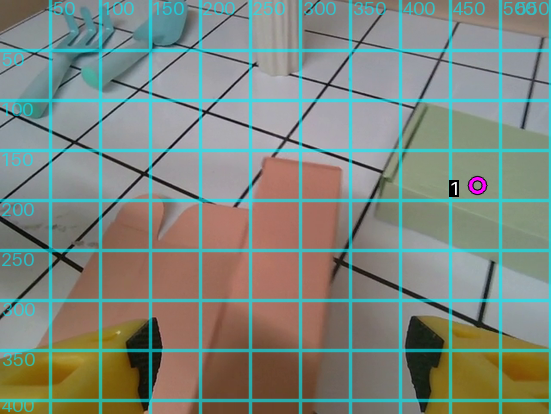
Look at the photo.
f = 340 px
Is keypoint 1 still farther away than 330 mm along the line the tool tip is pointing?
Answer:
No.
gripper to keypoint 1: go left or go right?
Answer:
Right.
